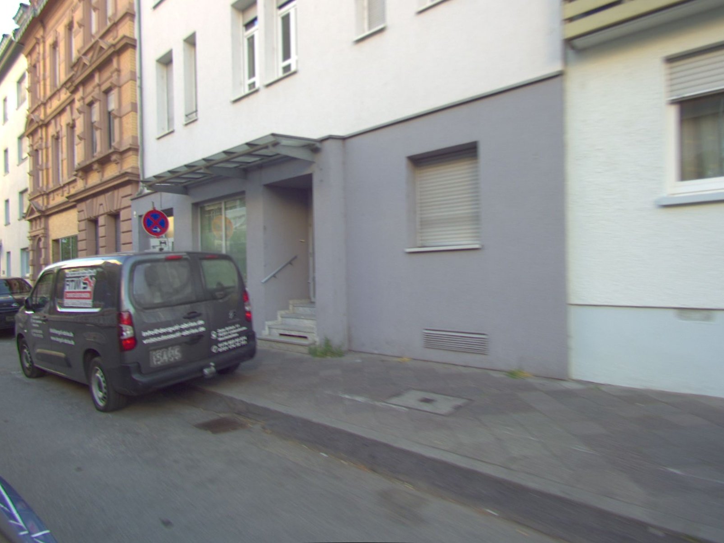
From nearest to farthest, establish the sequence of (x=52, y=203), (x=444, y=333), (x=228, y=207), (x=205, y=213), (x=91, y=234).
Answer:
(x=444, y=333) < (x=228, y=207) < (x=205, y=213) < (x=91, y=234) < (x=52, y=203)

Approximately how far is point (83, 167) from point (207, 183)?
851 cm

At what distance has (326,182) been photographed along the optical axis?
288 inches

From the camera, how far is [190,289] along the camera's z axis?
5.28 metres

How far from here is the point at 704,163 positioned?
476 centimetres

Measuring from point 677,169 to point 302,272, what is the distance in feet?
20.4

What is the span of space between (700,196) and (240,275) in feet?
17.3

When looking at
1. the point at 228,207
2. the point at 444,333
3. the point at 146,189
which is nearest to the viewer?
the point at 444,333

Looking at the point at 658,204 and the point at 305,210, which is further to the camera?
the point at 305,210

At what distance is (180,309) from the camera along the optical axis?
5.12 meters

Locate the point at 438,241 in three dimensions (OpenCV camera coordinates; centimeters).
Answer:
(113, -42, 664)

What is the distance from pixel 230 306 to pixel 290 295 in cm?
311

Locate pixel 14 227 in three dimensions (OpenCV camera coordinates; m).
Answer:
(-18.22, -2.24, 23.63)

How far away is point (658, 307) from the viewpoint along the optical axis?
467 cm

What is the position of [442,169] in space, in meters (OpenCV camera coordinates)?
(1.17, -1.45, 6.56)

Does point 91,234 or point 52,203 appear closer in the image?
point 91,234

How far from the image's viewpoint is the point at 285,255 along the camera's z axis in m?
8.70

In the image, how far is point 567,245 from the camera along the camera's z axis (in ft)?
17.0

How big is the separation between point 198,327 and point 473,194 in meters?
3.96

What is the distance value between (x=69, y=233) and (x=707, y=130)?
766 inches

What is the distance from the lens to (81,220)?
15.6 metres

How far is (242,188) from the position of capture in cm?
885

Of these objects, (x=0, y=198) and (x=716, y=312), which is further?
(x=0, y=198)
